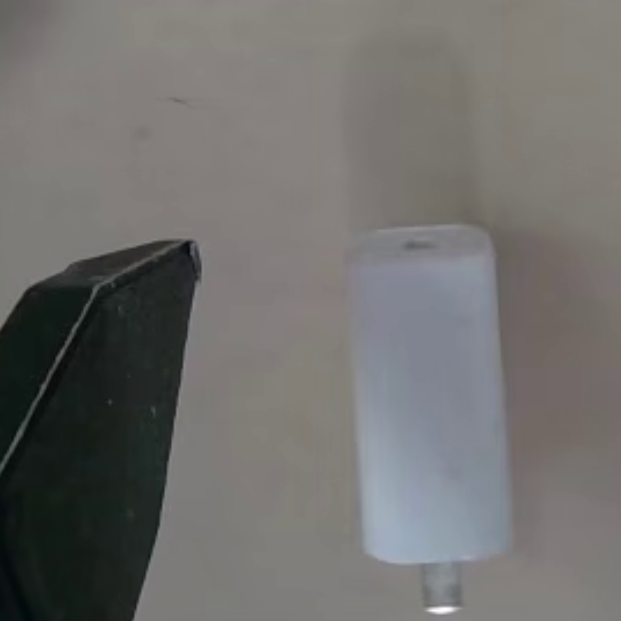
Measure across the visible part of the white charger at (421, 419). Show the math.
Physical span: about 2.2 cm
Edges: (356, 423), (507, 415)
Span in the image = sqrt((507 - 356)^2 + (423 - 415)^2) = 151 px
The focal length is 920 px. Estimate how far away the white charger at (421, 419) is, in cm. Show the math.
Distance = focal length * physical span / span in the image = 920 * 2.2 / 151 = 13.4 cm
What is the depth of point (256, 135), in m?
0.162
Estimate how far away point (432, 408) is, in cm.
13.5
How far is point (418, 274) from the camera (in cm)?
13.7
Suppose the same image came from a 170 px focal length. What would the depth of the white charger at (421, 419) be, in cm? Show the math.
Distance = focal length * physical span / span in the image = 170 * 2.2 / 151 = 2.5 cm
